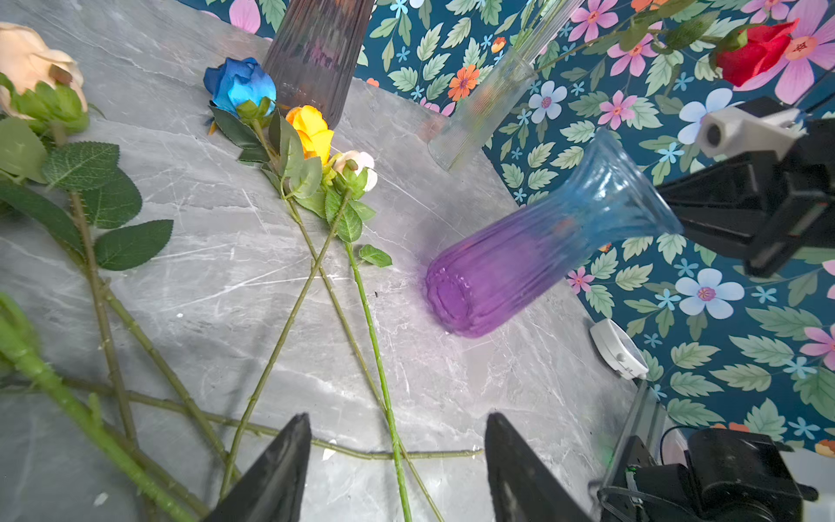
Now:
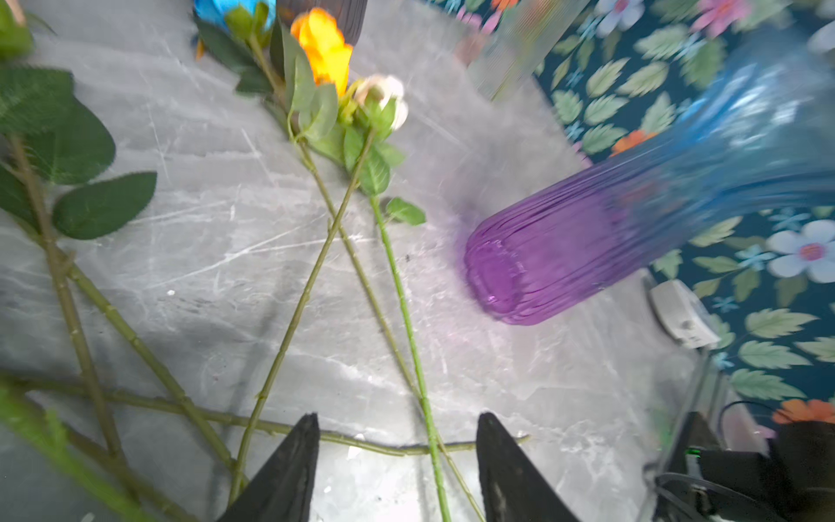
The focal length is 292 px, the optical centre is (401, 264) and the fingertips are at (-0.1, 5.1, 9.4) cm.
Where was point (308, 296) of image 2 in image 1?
[293, 321]
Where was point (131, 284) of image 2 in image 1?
[148, 307]
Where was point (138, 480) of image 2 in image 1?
[149, 462]
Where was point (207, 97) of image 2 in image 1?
[215, 164]
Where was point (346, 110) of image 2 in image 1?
[328, 176]
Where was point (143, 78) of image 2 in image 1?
[167, 149]
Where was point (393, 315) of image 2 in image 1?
[363, 340]
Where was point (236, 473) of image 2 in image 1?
[228, 464]
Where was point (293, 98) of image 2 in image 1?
[286, 167]
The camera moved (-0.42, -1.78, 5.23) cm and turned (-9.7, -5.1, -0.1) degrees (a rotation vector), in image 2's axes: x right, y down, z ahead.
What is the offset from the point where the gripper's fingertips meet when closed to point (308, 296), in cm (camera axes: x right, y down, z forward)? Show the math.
Match in image 1: (293, 321)
Lens distortion: small, but non-square pixels can throw off triangulation
Depth by eye ≈ 18.3 cm
Right of the camera = (x - centre x) × depth / focal length = (308 - 401) × 18.3 / 292 = -5.8 cm
Down from the camera = (y - centre y) × depth / focal length = (296 - 264) × 18.3 / 292 = 2.0 cm
From the fingertips = (right, down, depth) - fingertips = (-5.8, 2.0, 18.3) - (-0.1, 5.1, 9.4) = (-5.7, -3.1, 8.9) cm
Between the fingers? no
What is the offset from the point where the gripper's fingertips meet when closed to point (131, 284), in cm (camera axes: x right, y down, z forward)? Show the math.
Match in image 1: (148, 307)
Lens distortion: small
Corrected for the turn = (148, 307) rotated by (9.7, 5.1, 0.1) degrees = (192, 256)
Parallax in x = 192 - 131 = 61 px
Pixels from centre = 192 - 401 = -209 px
Depth = (focal length × move right - pixels from centre × move ahead) / parallax = (292 × (-0.42) - (-209) × 5.23) / 61 = (-122.64 - (-1093.07)) / 61 = 970.43 / 61 = 15.9 cm
Right of the camera = (x - centre x) × depth / focal length = (131 - 401) × 15.9 / 292 = -14.7 cm
Down from the camera = (y - centre y) × depth / focal length = (284 - 264) × 15.9 / 292 = 1.1 cm
From the fingertips = (right, down, depth) - fingertips = (-14.7, 1.1, 15.9) - (-0.1, 5.1, 9.4) = (-14.6, -4.0, 6.5) cm
Between the fingers? no
